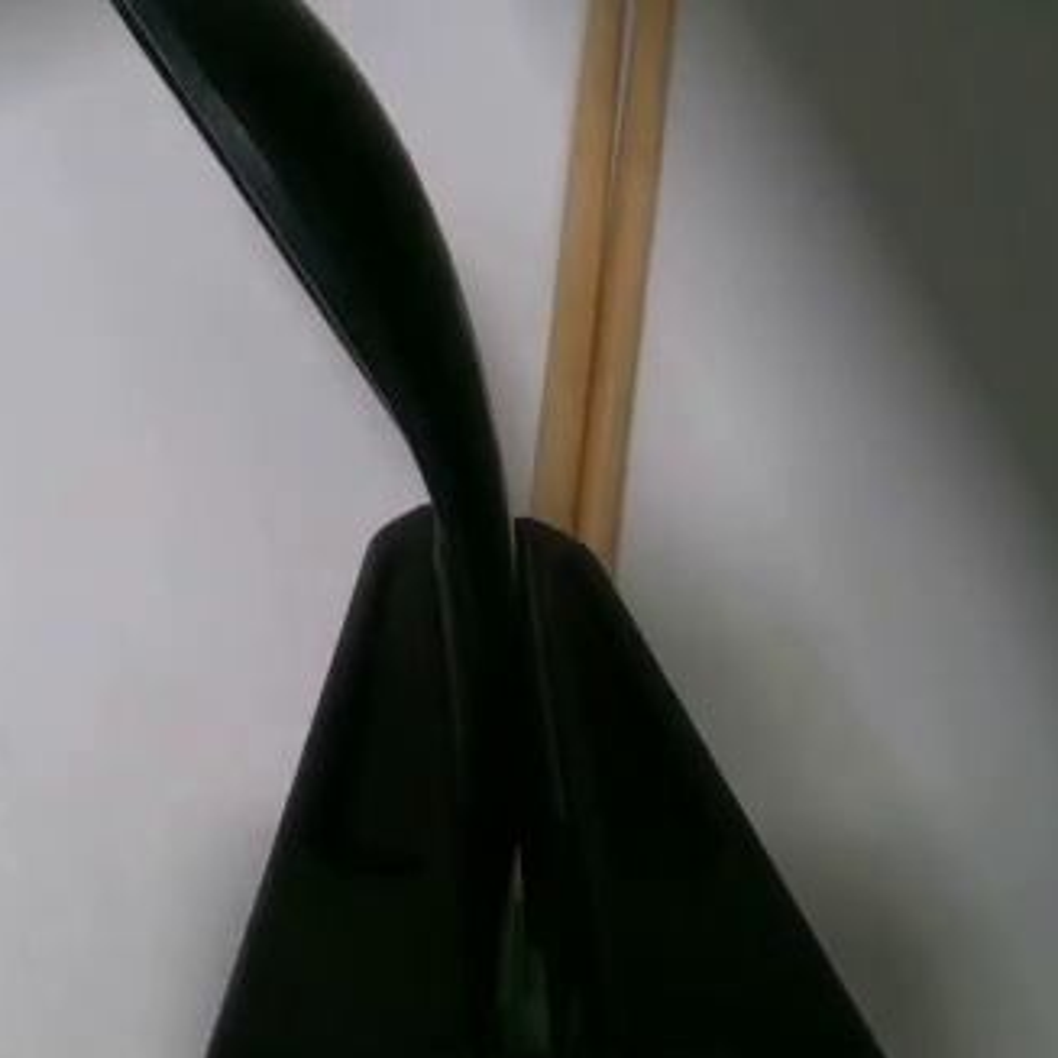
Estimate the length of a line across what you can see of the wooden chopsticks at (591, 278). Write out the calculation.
Physical span: about 1.5 cm
Edges: (558, 275), (645, 284)
Span in pixels = sqrt((645 - 558)^2 + (284 - 275)^2) = 87 px
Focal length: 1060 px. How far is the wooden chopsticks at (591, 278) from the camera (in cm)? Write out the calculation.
Distance from the camera = focal length * physical span / span in pixels = 1060 * 1.5 / 87 = 18.3 cm
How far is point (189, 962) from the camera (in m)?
0.165
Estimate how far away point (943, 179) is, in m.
0.177
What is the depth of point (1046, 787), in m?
0.167
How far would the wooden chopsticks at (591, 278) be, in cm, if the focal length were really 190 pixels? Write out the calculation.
Distance from the camera = focal length * physical span / span in pixels = 190 * 1.5 / 87 = 3.3 cm
